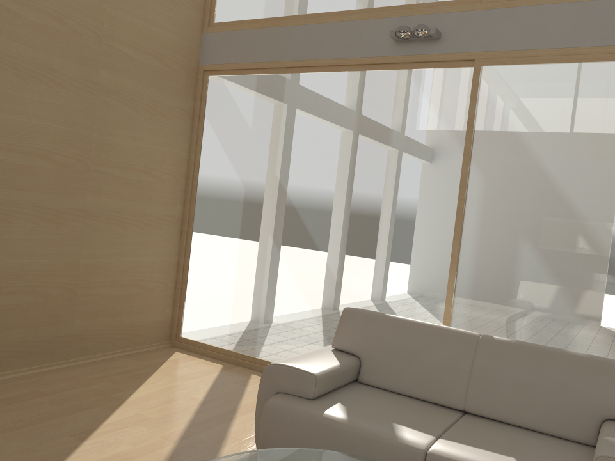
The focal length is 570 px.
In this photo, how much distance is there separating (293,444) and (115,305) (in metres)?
2.56

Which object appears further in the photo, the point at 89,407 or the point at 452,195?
the point at 452,195

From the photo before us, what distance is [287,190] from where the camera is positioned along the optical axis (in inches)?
192

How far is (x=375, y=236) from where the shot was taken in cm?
444

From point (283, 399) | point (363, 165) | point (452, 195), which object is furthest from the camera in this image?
point (363, 165)

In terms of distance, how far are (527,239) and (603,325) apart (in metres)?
0.72

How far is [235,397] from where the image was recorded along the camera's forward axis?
4207 mm

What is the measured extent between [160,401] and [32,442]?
3.15 feet

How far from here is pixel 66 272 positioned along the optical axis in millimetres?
4427

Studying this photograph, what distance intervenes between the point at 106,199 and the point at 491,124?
10.0 feet

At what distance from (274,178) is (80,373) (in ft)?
7.23

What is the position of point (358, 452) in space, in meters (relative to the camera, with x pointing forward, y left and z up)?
(2.71, -0.25, -1.06)

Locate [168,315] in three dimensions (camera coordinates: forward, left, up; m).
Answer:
(5.43, 1.33, -0.81)

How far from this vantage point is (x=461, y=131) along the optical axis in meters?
4.12

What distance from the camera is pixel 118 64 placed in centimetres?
462

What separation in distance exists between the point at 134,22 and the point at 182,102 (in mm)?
817

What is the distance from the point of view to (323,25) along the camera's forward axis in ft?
15.5

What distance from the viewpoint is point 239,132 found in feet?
17.0

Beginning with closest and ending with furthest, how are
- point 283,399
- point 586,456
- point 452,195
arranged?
1. point 586,456
2. point 283,399
3. point 452,195

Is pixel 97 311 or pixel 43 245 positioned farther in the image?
pixel 97 311

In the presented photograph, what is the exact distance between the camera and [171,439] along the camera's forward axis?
3353 mm

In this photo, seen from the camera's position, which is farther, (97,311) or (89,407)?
(97,311)

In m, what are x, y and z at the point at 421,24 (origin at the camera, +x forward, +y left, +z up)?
(4.12, -0.83, 1.50)
